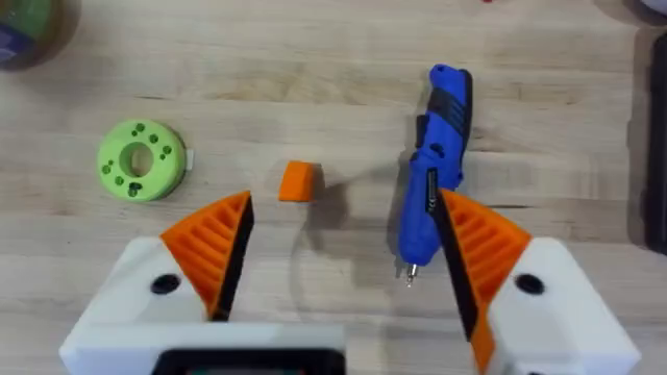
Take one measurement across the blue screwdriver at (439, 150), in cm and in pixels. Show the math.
True size ≈ 20.0 cm
Opposite edges: (421, 265), (452, 68)
Size in pixels = sqrt((452 - 421)^2 + (265 - 68)^2) = 199 px
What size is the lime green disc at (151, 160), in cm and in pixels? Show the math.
True size ≈ 9.2 cm
Opposite edges: (97, 160), (184, 160)
Size in pixels = 184 - 97 = 87 px
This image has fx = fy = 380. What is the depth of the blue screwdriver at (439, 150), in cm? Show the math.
Depth = focal length * true size / size in pixels = 380 * 20.0 / 199 = 38.2 cm
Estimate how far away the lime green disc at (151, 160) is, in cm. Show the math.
Depth = focal length * true size / size in pixels = 380 * 9.2 / 87 = 40.2 cm
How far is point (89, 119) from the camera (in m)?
0.43
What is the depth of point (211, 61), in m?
0.43
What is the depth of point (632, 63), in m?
0.41
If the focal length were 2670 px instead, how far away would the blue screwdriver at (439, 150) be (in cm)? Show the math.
Depth = focal length * true size / size in pixels = 2670 * 20.0 / 199 = 268.3 cm
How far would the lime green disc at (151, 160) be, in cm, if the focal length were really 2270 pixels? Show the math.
Depth = focal length * true size / size in pixels = 2270 * 9.2 / 87 = 240.0 cm
